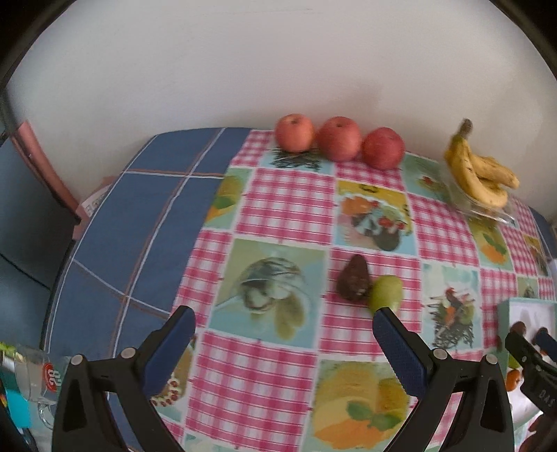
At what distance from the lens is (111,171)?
1.827 ft

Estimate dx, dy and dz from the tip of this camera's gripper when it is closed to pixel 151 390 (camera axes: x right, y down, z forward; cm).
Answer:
(-4.8, 2.0, -7.6)

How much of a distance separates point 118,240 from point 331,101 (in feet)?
1.46

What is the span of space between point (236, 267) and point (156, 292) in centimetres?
11.2

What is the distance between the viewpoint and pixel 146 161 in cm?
37.3

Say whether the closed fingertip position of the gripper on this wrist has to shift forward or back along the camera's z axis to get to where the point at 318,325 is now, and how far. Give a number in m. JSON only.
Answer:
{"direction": "forward", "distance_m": 0.081}

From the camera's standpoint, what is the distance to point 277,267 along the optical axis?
0.25m

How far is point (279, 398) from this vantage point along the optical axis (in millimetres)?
174

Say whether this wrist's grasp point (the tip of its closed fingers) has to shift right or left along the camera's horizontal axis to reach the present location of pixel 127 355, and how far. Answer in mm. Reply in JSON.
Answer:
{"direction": "left", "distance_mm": 60}

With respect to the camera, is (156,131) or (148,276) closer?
(148,276)

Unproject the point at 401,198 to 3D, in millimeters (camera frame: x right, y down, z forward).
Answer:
(186, -73, 292)

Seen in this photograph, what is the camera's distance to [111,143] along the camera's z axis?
0.46 meters

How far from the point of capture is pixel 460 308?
8.01 inches

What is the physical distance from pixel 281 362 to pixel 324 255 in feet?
0.43

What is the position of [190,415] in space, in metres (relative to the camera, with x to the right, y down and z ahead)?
(-0.099, 0.185, 0.159)

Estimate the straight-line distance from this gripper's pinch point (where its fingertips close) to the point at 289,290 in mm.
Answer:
103

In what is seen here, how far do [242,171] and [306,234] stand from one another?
0.15m

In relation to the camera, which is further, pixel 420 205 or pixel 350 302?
pixel 420 205

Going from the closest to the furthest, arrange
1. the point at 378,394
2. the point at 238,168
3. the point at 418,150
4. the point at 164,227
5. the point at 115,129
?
the point at 378,394, the point at 164,227, the point at 238,168, the point at 418,150, the point at 115,129

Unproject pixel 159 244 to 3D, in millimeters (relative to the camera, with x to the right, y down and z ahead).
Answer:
(-174, 1, 267)

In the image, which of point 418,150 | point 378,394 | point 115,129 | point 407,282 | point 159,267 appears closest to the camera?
point 378,394

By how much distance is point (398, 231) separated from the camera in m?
0.26

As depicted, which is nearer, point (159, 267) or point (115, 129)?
point (159, 267)

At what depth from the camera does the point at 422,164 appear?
1.122ft

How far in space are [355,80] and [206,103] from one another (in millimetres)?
305

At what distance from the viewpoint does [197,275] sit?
24.4cm

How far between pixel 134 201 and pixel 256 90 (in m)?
0.31
